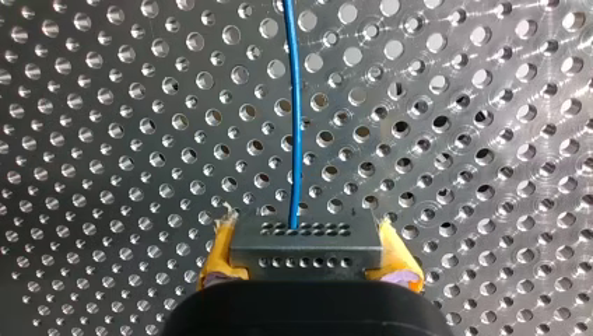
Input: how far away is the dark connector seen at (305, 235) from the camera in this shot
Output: 11.5 centimetres
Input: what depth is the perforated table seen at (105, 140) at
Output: 24.9 centimetres
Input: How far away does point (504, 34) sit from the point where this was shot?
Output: 19.8 centimetres
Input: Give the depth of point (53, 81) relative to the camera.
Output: 24.3 centimetres
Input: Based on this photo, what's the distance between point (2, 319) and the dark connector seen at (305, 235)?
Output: 31.4 centimetres
